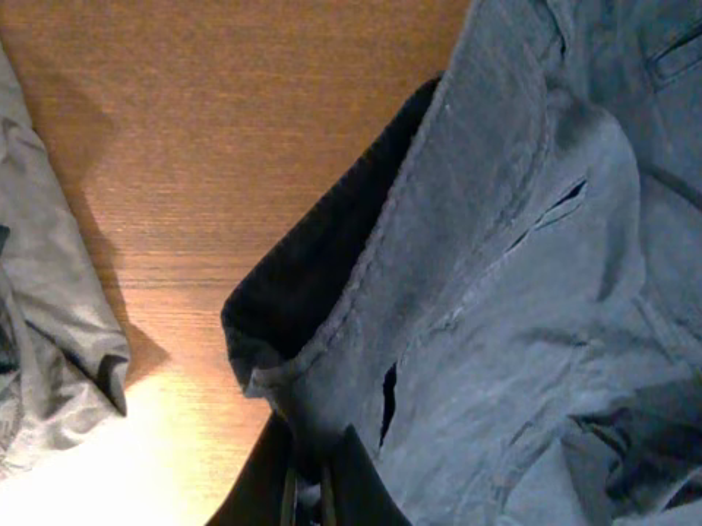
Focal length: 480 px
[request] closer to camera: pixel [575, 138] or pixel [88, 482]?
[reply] pixel [575, 138]
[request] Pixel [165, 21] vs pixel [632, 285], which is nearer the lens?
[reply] pixel [165, 21]
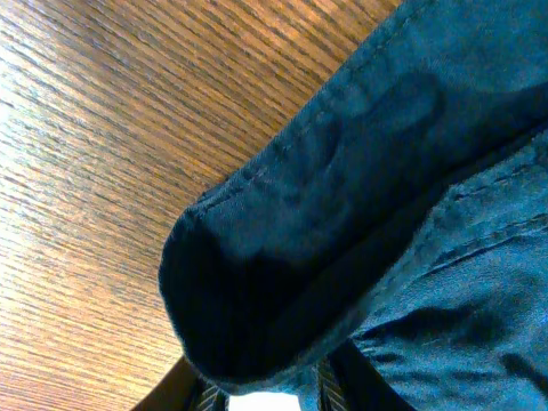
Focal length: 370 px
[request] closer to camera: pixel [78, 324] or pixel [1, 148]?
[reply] pixel [1, 148]
